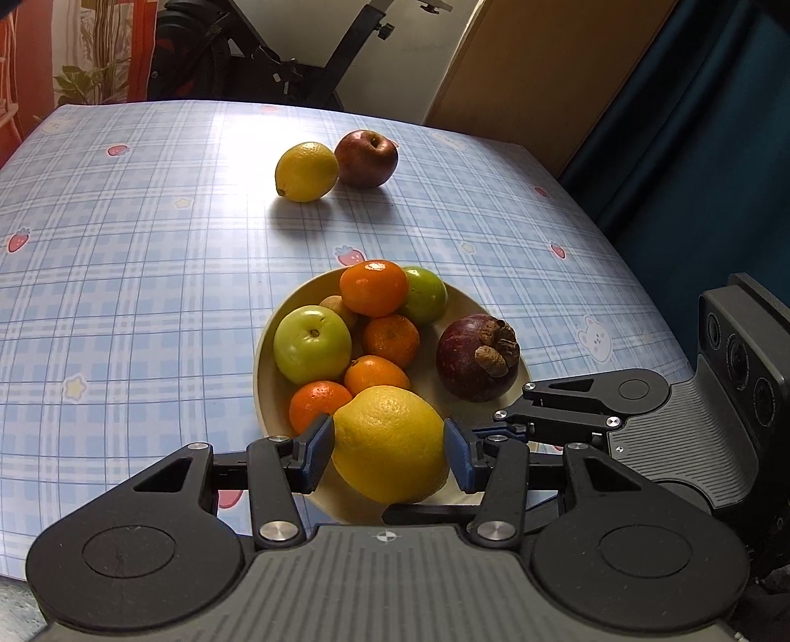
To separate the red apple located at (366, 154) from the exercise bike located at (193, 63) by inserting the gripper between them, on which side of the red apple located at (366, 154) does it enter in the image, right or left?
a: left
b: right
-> a: left
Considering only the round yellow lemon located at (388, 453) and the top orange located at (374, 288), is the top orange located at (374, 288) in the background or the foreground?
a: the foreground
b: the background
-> b: the background
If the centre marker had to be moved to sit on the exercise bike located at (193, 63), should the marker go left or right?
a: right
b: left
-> b: left
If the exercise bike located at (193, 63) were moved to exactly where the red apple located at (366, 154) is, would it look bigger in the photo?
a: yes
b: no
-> a: yes
